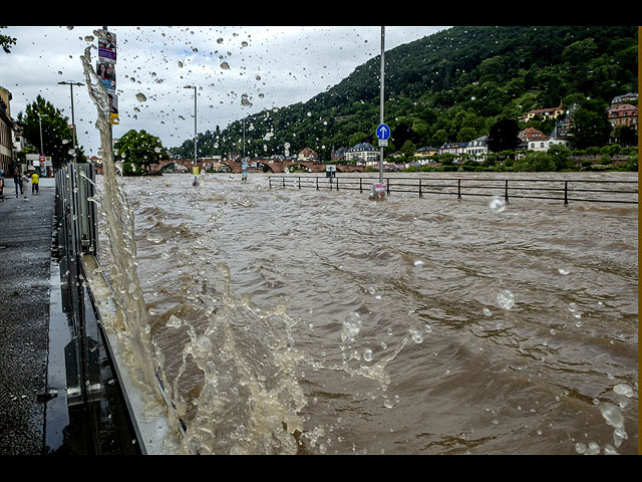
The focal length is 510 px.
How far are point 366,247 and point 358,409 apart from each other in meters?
8.77

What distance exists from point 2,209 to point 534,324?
71.5ft

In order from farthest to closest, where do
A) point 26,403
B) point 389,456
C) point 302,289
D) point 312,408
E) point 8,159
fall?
1. point 8,159
2. point 302,289
3. point 312,408
4. point 26,403
5. point 389,456

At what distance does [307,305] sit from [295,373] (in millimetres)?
2495

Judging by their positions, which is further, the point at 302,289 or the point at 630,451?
the point at 302,289

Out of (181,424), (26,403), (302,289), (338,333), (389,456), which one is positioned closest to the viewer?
(389,456)

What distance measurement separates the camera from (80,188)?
7.08 metres

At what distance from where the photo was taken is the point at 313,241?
14.6m

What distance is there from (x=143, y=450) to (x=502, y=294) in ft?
24.0

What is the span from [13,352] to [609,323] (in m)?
6.86

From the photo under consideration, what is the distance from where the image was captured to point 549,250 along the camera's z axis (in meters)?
12.4

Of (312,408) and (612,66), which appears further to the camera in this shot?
(612,66)

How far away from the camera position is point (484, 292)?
837 centimetres

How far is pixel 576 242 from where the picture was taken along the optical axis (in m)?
13.5

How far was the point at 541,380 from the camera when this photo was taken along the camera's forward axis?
495 centimetres

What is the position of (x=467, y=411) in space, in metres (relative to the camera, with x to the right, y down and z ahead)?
(1.28, 1.49, 4.44)

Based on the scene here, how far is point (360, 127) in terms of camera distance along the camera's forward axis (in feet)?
225

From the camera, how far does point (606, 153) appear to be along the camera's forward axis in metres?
72.4

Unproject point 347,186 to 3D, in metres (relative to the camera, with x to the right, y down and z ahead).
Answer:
(2.45, -5.04, 46.78)

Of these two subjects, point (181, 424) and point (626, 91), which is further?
point (626, 91)

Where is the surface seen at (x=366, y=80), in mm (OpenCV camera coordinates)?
(4170, -14618, 46406)

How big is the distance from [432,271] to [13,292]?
717 cm

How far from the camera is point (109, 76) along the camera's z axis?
358 inches
